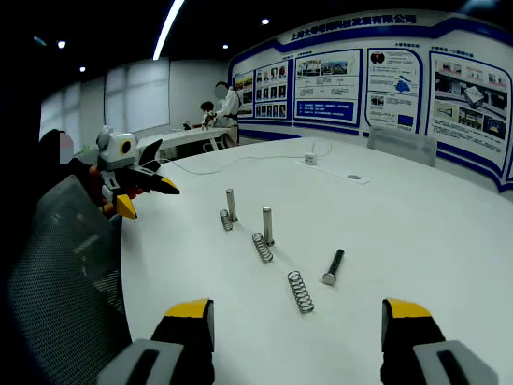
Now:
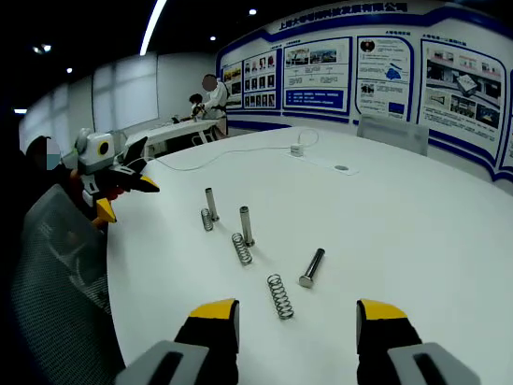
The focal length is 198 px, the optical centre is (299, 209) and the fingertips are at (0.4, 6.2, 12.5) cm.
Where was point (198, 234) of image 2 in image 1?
[217, 233]
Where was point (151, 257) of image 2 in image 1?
[170, 253]
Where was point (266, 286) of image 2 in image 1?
[286, 282]
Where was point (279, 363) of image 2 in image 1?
[300, 357]
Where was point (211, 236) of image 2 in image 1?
[231, 236]
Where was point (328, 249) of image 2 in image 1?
[345, 250]
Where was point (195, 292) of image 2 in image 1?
[215, 287]
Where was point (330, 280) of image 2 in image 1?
[350, 279]
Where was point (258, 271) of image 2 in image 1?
[278, 268]
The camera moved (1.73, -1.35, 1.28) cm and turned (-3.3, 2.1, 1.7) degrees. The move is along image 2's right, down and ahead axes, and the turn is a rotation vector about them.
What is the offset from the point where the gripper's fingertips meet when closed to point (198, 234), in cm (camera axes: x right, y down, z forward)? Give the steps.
In image 1: (217, 233)
Lens distortion: too large to triangulate
Depth ≈ 28.0 cm
Right of the camera ≈ -15.8 cm
Down from the camera ≈ 3.8 cm
From the fingertips = (right, down, depth) - fingertips = (-15.8, 3.8, 28.0) - (0.4, 6.2, 12.5) = (-16.2, -2.4, 15.5) cm
Between the fingers? no
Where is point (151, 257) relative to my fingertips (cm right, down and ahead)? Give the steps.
In image 1: (170, 253)
Lens distortion: too large to triangulate
Depth ≈ 22.4 cm
Right of the camera ≈ -21.6 cm
Down from the camera ≈ 7.0 cm
From the fingertips = (right, down, depth) - fingertips = (-21.6, 7.0, 22.4) - (0.4, 6.2, 12.5) = (-22.0, 0.8, 9.9) cm
Between the fingers? no
